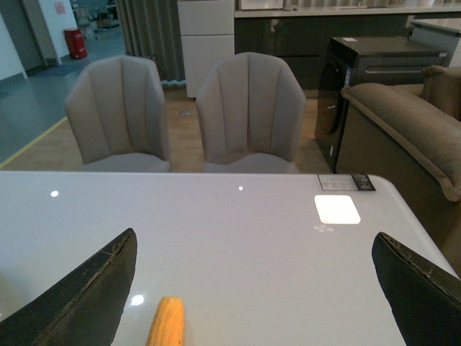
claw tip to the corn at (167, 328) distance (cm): 32.8
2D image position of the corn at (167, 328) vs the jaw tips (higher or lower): lower
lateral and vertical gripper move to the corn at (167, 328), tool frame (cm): left 8.9, then down 28.1
